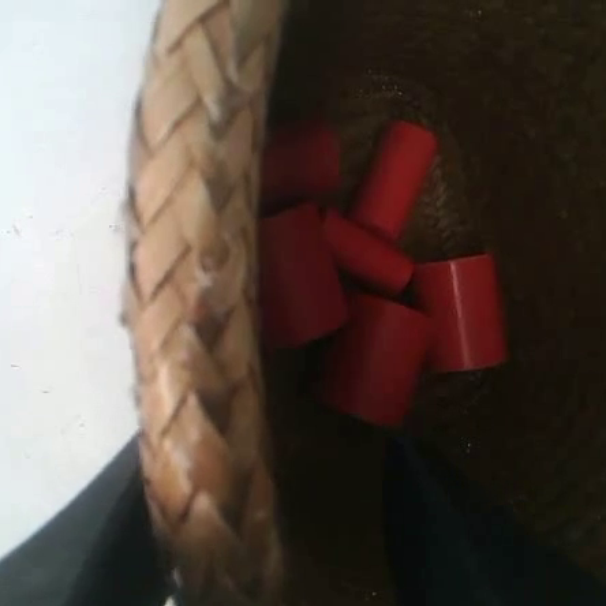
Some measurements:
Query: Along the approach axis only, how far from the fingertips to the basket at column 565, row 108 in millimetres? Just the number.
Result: 183
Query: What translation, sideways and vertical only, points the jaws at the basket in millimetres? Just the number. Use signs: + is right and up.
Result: [118, 47]
